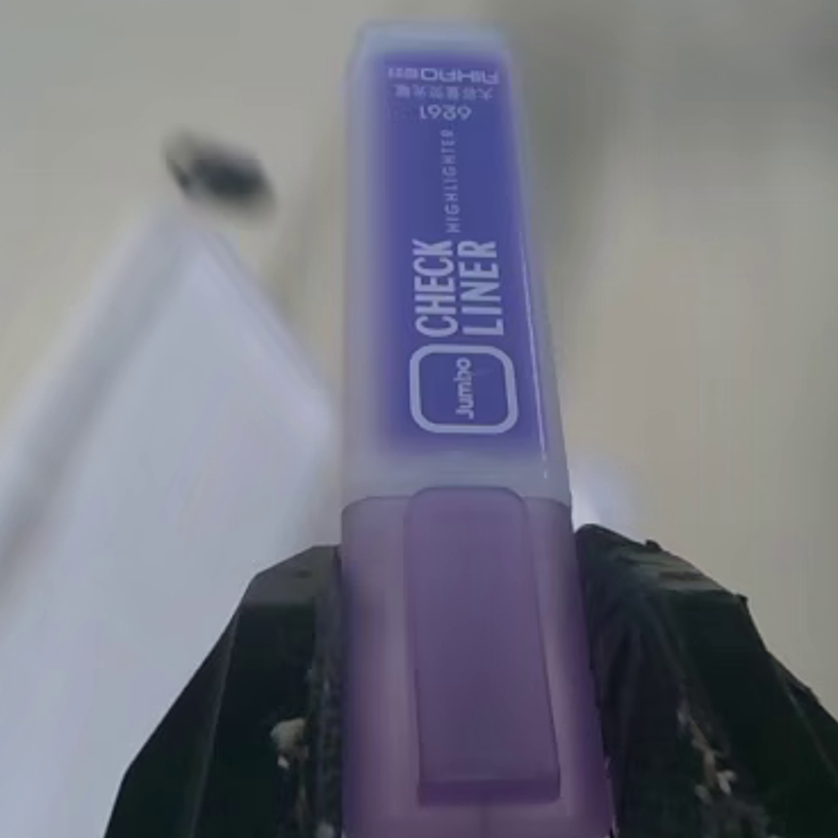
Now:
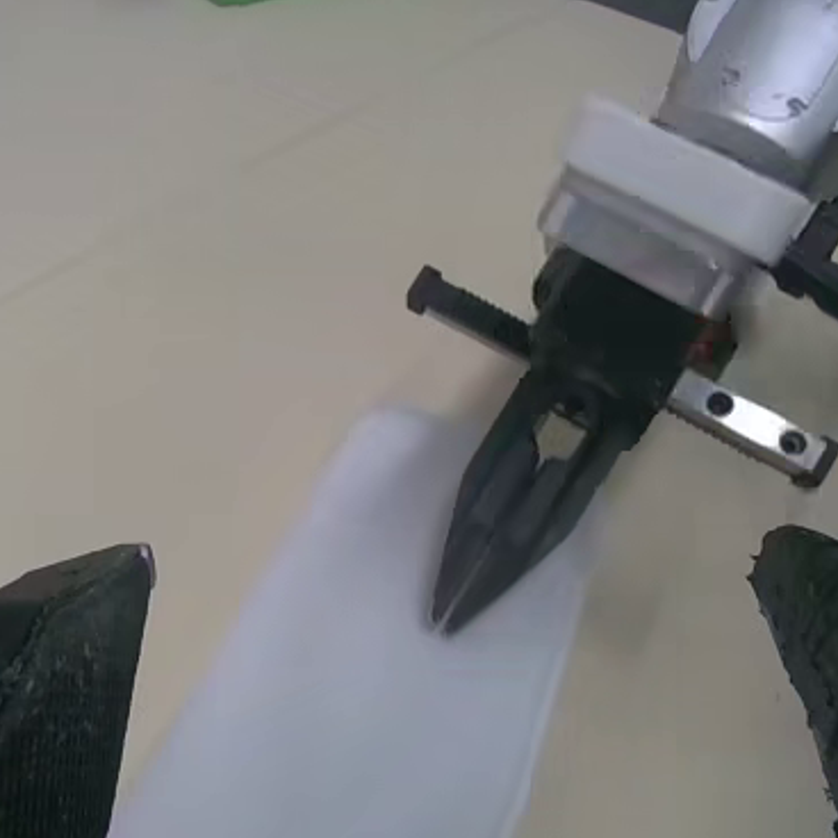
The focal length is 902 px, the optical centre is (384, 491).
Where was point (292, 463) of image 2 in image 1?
[298, 482]
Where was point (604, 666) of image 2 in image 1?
hidden
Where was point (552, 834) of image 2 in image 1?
hidden
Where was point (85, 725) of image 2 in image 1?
on the gripper
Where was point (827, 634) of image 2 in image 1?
on the gripper
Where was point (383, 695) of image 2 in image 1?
hidden
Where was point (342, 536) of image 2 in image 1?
hidden
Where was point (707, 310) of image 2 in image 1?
moved
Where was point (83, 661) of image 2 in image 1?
on the gripper
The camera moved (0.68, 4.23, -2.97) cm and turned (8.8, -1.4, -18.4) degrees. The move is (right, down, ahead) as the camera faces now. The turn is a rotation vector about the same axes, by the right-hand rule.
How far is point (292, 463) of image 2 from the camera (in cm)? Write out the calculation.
Match in image 1: (298, 482)
Lens distortion: small
Without the rotation = (298, 482) rotated by (-8.8, 1.4, 18.4) degrees = (304, 595)
Parallax in y = 595 - 463 = 132 px
Pixels from centre = 595 - 491 = 104 px
Depth = (focal length · move down - pixels from centre · move ahead) / parallax = (902 · 4.23 - 104 · (-2.97)) / 132 = (3815.46 - (-308.88)) / 132 = 4124.34 / 132 = 31.2 cm
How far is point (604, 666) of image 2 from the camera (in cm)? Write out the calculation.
Match in image 1: hidden, so can't triangulate
Estimated depth ≈ 27.0 cm
